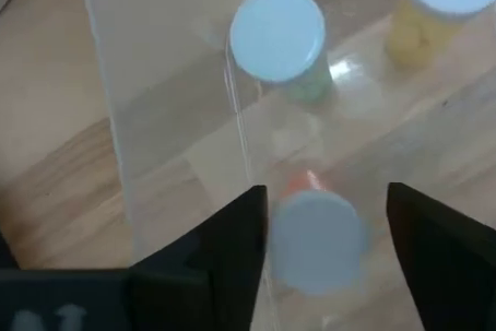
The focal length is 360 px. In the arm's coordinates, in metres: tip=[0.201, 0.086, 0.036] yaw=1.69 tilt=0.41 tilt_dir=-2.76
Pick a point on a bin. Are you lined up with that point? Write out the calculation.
Bin: at (120, 145)
Where the gripper would land: (326, 196)
Error right in the picture ≈ -0.100 m
Error up in the picture ≈ 0.018 m
Picture right, in the arm's axes = (cos(yaw), sin(yaw)) = (cos(1.69), sin(1.69)) = (-0.119, 0.993)
Picture up, in the arm's axes = (-sin(yaw), cos(yaw)) = (-0.993, -0.119)
Move = error right · picture right + error up · picture up = -0.100 · (-0.119, 0.993) + 0.018 · (-0.993, -0.119) = (-0.006, -0.101) m
Target = tip + move = (0.201, 0.086) + (-0.006, -0.101) = (0.195, -0.015) m
Distance to move = √((-0.006)² + (-0.101)²) = 0.101 m
Lined up (within 0.02 m)? 0.101 ≥ 0.02, so no
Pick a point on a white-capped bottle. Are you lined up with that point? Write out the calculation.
White-capped bottle: at (316, 244)
Where the gripper would land: (326, 196)
Error right in the picture ≈ -0.004 m
Error up in the picture ≈ -0.016 m
Picture right, in the arm's axes = (cos(yaw), sin(yaw)) = (cos(1.69), sin(1.69)) = (-0.119, 0.993)
Picture up, in the arm's axes = (-sin(yaw), cos(yaw)) = (-0.993, -0.119)
Move = error right · picture right + error up · picture up = -0.004 · (-0.119, 0.993) + (-0.016) · (-0.993, -0.119) = (0.016, -0.002) m
Target = tip + move = (0.201, 0.086) + (0.016, -0.002) = (0.217, 0.084) m
Distance to move = √(0.016² + (-0.002)²) = 0.016 m
Lined up (within 0.02 m)? 0.016 < 0.02, so yes
